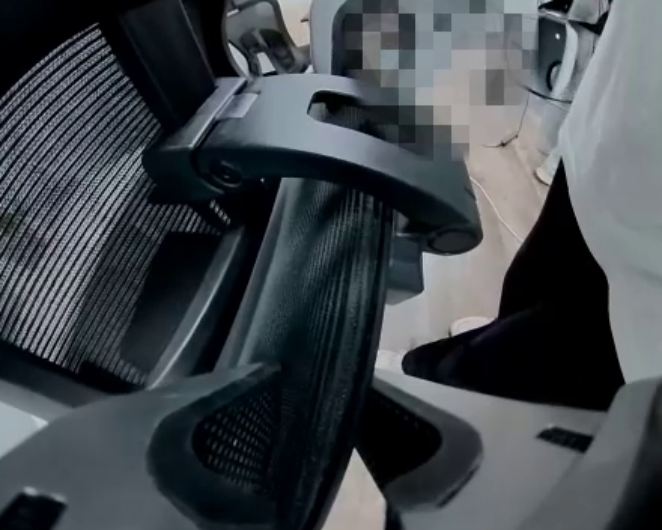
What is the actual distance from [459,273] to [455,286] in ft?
0.200

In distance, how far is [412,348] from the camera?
30.73 inches

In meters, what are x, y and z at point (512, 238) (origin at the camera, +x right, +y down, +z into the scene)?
(0.793, -0.111, 0.855)

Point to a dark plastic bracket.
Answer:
(315, 151)

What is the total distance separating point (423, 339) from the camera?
78.6cm

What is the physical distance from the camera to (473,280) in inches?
32.59

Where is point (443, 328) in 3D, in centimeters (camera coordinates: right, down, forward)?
(41.6, 23.6, 78.7)

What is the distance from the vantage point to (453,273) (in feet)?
2.811

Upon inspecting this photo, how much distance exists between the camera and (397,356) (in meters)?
0.778

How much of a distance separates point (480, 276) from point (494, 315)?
6.34 inches

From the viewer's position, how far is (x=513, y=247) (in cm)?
84.0

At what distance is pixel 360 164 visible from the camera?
3.60 inches

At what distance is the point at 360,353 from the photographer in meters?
0.086
